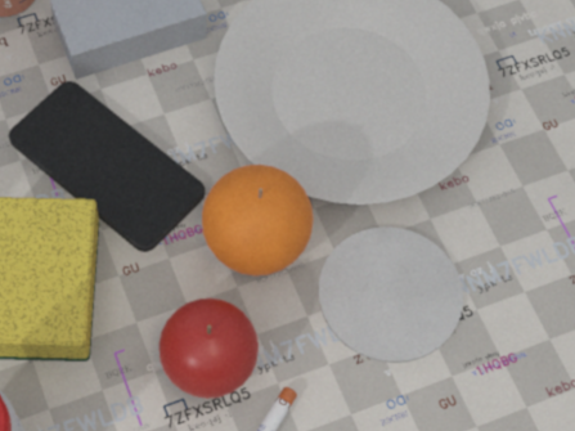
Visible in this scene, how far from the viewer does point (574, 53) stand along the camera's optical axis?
2.945 ft

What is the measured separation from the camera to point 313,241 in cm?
81.2

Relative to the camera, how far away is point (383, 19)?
889 mm

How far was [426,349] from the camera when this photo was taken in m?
0.778

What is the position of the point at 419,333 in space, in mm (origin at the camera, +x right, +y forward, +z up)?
(91, 783, -81)

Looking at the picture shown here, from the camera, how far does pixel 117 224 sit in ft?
2.616

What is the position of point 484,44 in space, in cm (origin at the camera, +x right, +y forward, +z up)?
(15.2, 89.6, 13.3)

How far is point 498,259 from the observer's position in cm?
81.6

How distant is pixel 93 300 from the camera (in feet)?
2.541

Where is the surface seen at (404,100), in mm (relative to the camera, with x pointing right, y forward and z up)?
(88, 863, 86)

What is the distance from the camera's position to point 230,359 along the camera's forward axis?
0.712 m

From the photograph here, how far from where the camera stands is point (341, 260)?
2.633ft
